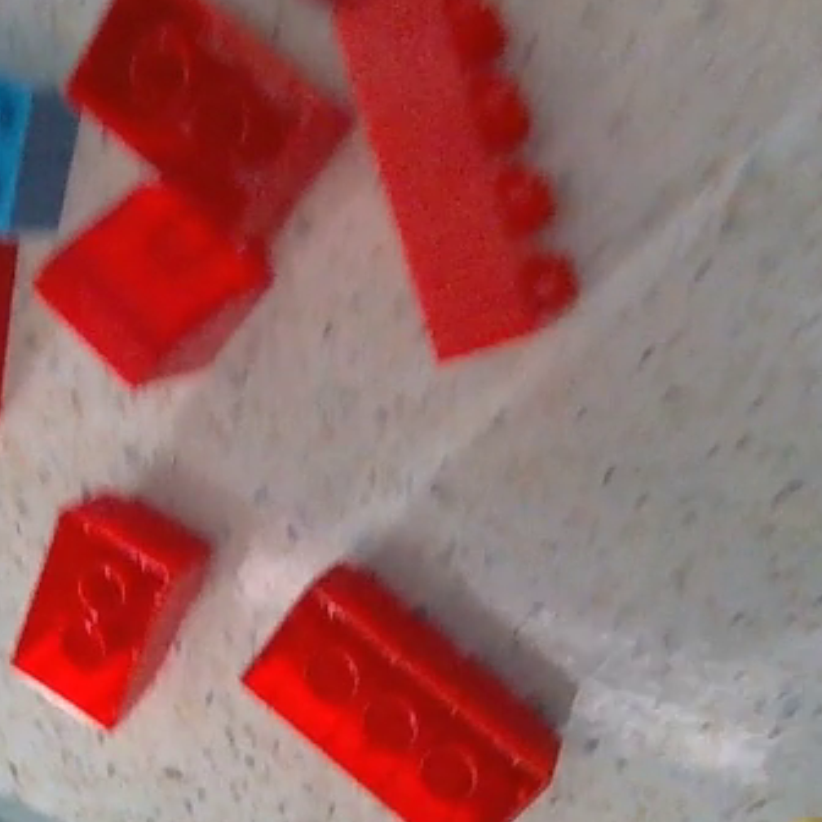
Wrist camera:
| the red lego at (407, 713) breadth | 0.035 metres |
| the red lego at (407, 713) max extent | 0.063 metres |
